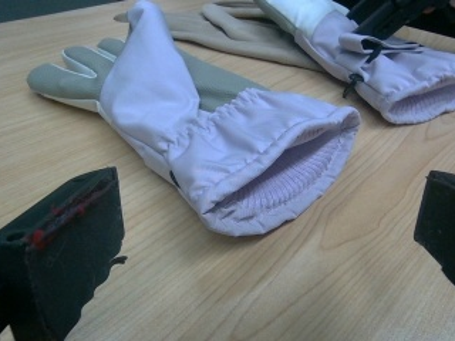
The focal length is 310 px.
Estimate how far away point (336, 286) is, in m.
0.133
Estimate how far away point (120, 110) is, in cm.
18.3
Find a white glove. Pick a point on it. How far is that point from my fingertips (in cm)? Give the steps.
Where the fingertips would meet: pixel (266, 191), depth: about 11.4 cm
White glove: pixel (252, 157), depth: about 14.3 cm
Ahead = object depth - fingertip depth = 14.3 - 11.4 = 2.9 cm
Right of the fingertips: about -0.4 cm
Down from the fingertips: about -1.4 cm
Straight-line distance = sqrt(ahead^2 + right^2 + down^2) = sqrt(2.9^2 + (-0.4)^2 + (-1.4)^2) = 3.2 cm
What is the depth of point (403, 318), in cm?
12.3
